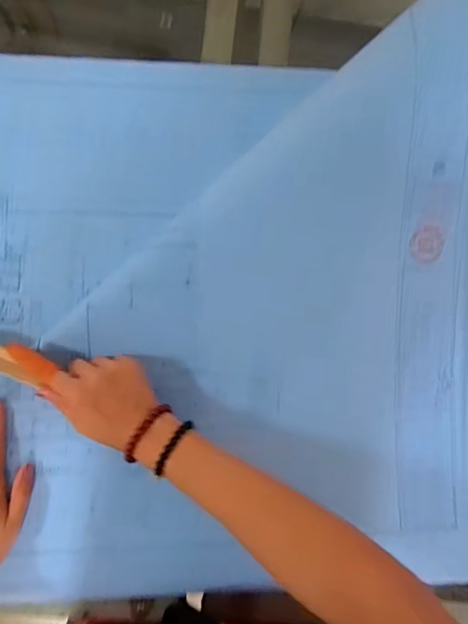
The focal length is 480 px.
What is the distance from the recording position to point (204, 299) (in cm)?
52.5

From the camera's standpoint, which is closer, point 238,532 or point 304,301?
point 238,532

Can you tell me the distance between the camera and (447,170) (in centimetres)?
53.4

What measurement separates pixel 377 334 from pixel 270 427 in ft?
0.53

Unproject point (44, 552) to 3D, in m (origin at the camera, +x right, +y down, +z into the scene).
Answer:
(-0.200, 0.253, 0.495)

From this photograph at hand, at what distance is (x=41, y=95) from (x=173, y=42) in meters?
0.80

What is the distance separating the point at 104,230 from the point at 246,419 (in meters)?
0.27

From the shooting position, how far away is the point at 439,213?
54.7cm

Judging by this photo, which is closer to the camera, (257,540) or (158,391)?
(257,540)

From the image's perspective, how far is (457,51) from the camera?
1.633ft

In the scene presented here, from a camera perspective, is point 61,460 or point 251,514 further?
point 61,460

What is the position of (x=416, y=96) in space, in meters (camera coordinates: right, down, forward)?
(0.187, -0.222, 0.505)

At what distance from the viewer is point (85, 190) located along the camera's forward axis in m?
0.55

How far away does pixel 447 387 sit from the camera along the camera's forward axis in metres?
0.57

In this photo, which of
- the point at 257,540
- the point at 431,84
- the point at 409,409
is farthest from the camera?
the point at 409,409

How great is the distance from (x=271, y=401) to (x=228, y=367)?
0.06 m

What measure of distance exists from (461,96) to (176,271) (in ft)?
1.13

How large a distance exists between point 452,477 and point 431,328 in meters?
0.17

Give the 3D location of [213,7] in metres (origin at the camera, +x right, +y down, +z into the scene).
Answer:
(-0.027, -0.393, 0.612)

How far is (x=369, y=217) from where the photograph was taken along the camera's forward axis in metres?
0.54

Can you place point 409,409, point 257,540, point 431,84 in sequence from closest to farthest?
point 257,540 → point 431,84 → point 409,409

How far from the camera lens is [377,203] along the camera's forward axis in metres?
0.54

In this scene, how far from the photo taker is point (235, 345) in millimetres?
545
